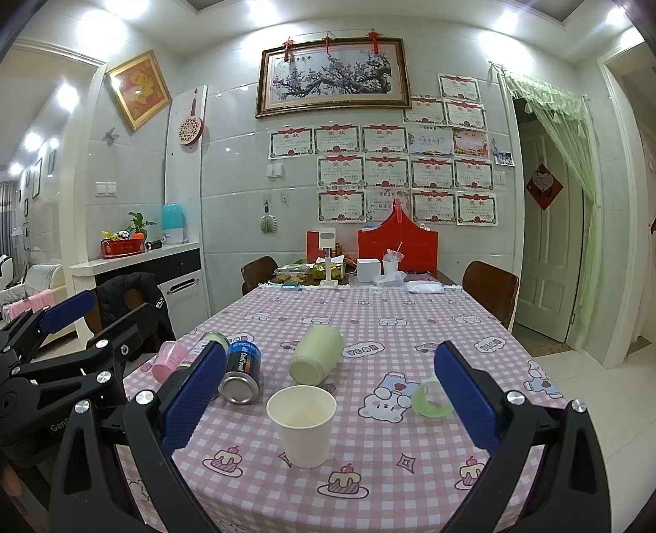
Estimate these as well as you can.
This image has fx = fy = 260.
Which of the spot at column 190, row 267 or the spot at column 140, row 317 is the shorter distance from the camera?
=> spot at column 140, row 317
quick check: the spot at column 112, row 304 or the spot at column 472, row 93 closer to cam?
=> spot at column 112, row 304
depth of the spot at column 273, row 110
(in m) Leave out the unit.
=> 1.43
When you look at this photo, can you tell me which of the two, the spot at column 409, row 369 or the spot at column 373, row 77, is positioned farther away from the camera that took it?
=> spot at column 373, row 77
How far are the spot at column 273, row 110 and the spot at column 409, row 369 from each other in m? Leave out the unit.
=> 1.63
